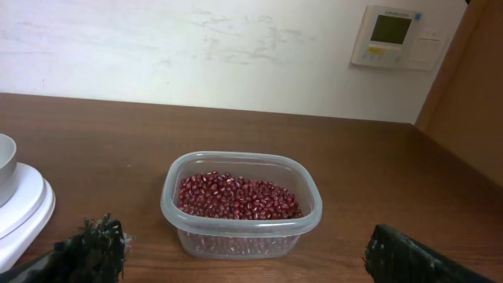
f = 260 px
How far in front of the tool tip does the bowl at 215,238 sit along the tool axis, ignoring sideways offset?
10.8 centimetres
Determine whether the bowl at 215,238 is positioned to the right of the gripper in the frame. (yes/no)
No
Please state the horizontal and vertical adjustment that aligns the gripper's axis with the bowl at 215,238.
3.2 centimetres left / 11.2 centimetres down
